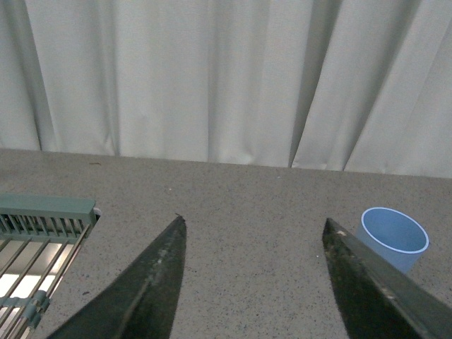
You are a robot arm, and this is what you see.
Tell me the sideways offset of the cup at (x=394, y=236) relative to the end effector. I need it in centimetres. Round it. 23 centimetres to the right
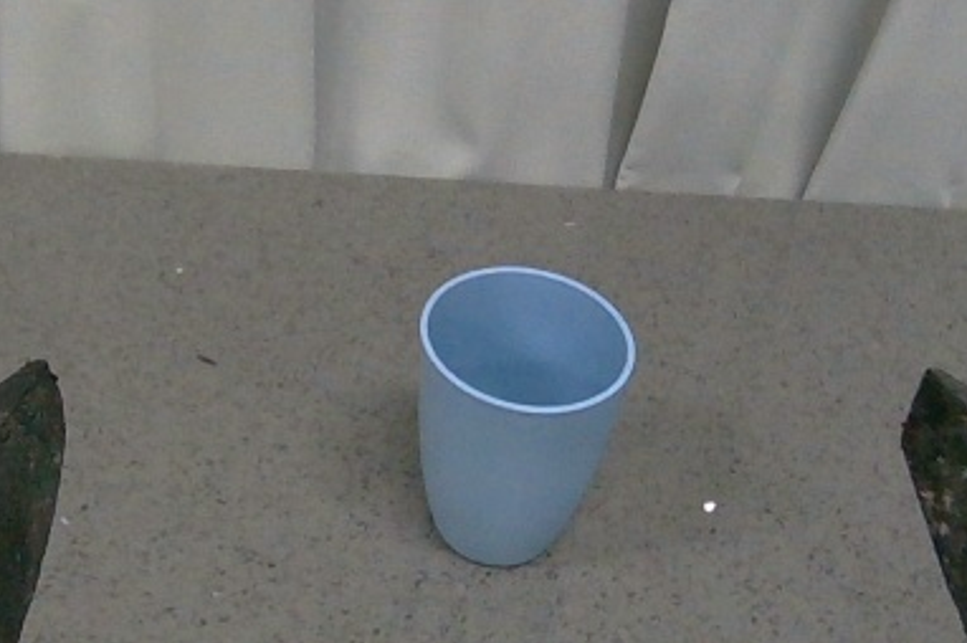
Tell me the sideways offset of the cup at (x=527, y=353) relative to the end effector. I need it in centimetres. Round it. 5 centimetres to the right
